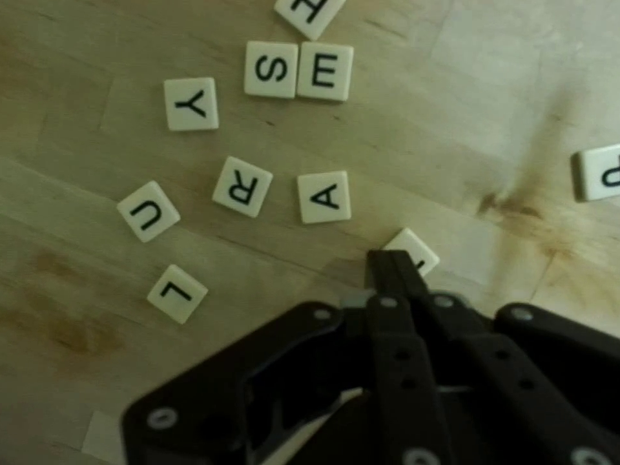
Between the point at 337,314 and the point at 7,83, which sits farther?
the point at 7,83

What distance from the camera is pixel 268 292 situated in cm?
19.3

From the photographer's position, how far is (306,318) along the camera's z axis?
0.117 meters

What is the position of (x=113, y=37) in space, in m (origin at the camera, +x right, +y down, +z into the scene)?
(-0.073, -0.073, 0.175)

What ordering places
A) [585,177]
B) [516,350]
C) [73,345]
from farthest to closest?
[73,345], [585,177], [516,350]

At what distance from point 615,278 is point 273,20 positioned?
0.529 feet

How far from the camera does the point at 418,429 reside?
0.244ft

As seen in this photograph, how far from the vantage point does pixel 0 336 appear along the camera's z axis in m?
0.203

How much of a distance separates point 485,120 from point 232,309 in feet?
0.401

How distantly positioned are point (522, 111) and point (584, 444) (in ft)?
0.432

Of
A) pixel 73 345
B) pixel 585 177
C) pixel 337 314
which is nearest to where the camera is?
pixel 337 314

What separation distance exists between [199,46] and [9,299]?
0.435ft

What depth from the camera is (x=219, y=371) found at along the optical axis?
97mm

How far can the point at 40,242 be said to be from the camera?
19.3 cm

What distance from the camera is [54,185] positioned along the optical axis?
18.8cm

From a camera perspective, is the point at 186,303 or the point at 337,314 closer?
the point at 337,314

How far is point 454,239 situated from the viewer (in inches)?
7.26

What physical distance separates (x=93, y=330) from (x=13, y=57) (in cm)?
11.3

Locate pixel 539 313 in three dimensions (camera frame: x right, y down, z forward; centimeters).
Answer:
(5.7, 2.0, 12.0)

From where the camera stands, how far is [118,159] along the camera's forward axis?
184 millimetres

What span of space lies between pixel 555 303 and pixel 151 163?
0.167m

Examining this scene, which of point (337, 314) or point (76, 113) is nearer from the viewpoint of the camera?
point (337, 314)

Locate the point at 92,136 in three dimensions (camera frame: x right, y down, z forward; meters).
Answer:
(-0.085, -0.037, 0.183)
